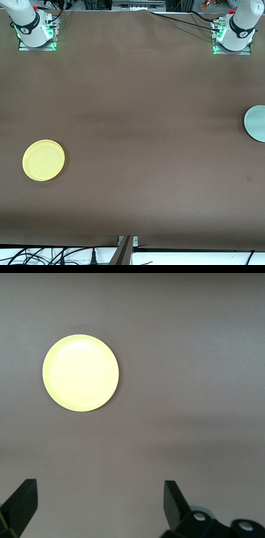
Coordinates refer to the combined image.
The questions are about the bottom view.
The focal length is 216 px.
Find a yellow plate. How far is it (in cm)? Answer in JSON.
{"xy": [80, 372], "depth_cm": 53.4}
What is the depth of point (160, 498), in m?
0.588
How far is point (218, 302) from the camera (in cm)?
51.3
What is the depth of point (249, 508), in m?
0.591
